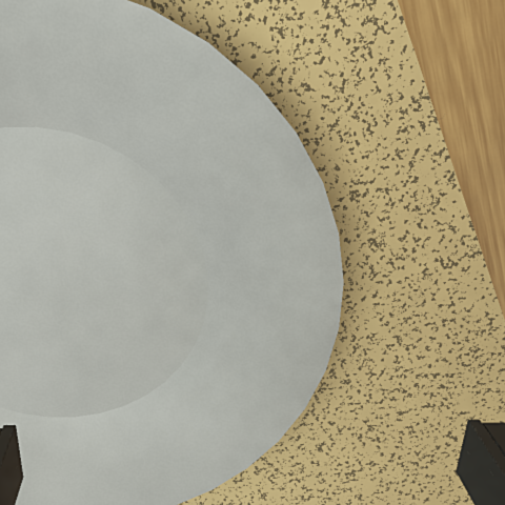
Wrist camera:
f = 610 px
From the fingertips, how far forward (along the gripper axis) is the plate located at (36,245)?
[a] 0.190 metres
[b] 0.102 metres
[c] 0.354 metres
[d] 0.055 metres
b
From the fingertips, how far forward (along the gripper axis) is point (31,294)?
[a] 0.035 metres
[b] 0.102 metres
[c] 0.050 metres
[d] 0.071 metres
b
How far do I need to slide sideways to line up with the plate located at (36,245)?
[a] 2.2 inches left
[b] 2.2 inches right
a
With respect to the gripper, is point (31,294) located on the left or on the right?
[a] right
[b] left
b
